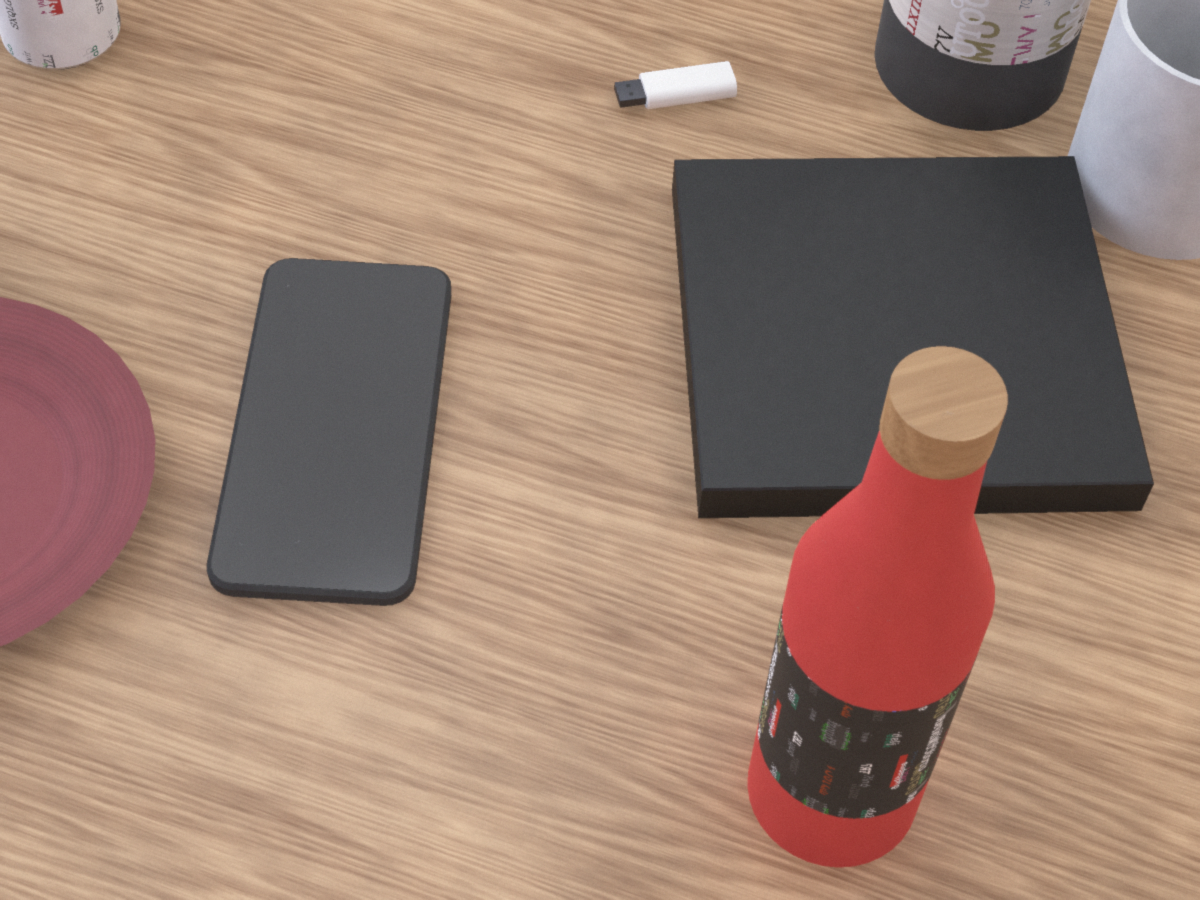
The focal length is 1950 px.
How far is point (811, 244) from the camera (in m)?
0.80
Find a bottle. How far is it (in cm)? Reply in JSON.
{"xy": [881, 623], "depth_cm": 54.4}
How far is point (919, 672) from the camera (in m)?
0.55
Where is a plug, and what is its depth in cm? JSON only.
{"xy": [678, 86], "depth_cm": 86.5}
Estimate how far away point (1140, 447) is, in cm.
74.6
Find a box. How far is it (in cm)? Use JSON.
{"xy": [881, 289], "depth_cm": 78.8}
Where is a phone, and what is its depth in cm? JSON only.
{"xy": [333, 434], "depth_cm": 75.4}
